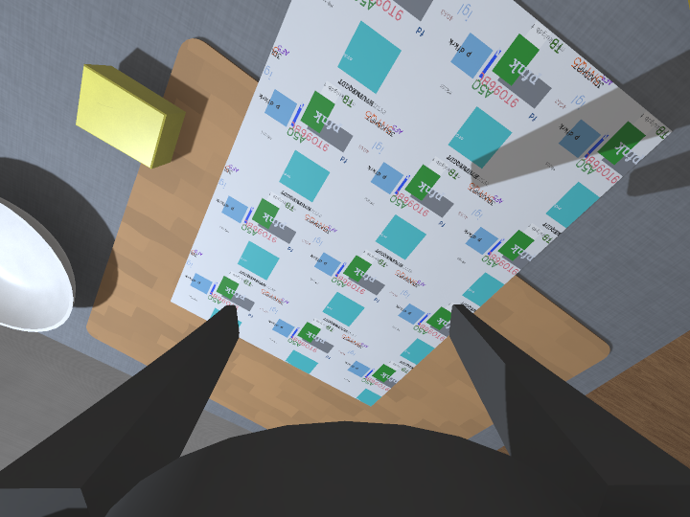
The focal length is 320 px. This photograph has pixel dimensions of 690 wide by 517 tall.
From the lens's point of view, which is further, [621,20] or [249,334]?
[249,334]

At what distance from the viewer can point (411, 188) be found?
20.8cm

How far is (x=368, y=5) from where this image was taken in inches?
6.54

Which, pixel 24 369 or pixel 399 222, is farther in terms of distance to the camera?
pixel 24 369

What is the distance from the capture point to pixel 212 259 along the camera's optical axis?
25.4 cm

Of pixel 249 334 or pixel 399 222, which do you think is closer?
pixel 399 222

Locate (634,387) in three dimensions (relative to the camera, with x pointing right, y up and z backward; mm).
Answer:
(1053, -468, -1168)

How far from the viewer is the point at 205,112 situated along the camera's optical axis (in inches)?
7.95

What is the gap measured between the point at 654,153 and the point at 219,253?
0.288 metres

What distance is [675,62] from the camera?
16.4cm

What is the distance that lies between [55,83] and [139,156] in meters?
0.080

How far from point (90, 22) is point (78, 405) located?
0.539 m

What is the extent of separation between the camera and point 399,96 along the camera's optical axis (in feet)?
0.604

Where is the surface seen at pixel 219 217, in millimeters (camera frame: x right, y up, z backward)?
(-92, 30, -236)

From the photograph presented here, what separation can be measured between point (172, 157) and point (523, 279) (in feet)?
0.853

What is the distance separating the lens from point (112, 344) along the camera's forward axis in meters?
0.318

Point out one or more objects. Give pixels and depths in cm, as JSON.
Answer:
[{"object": "block", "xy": [128, 115], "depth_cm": 18.7}, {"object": "bowl", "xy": [32, 274], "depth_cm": 28.1}]

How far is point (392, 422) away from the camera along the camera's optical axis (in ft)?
1.053
